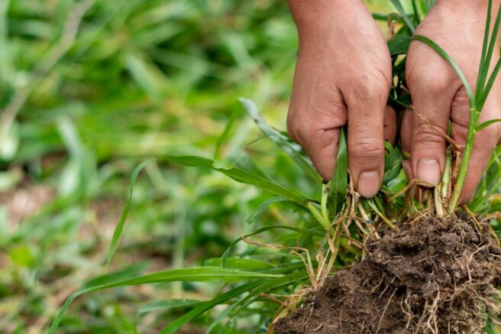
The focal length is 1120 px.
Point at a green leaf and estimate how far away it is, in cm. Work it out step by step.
Pixel: (154, 278)
Edge pixels: (49, 328), (276, 274)
Span in pixels = sqrt((276 - 49)**2 + (328 - 274)**2) = 233 px
Physical span ~ 16.7 cm
Depth = focal length * physical span / span in pixels = 1120 * 16.7 / 233 = 80.3 cm
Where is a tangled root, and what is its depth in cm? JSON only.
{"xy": [402, 303], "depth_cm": 80.0}
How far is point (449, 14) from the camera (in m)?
0.83
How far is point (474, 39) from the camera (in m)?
0.83
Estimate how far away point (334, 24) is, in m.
0.80
